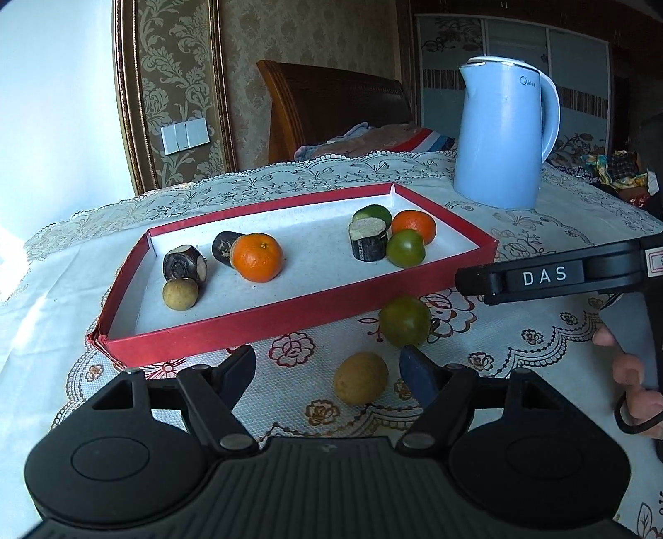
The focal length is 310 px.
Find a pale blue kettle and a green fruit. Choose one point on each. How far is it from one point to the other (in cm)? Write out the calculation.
Pale blue kettle: at (505, 144), depth ≈ 36.6 cm
Green fruit: at (406, 251), depth ≈ 25.6 cm
Offset across the image ≈ 25.4 cm
Depth offset = 36.6 − 25.6 = 11.0 cm
Total distance = √(offset across the image² + depth offset²) = √(25.4² + 11.0²) = 27.7 cm
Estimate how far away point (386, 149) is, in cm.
129.9
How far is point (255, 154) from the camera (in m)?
1.189
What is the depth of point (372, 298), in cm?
21.7
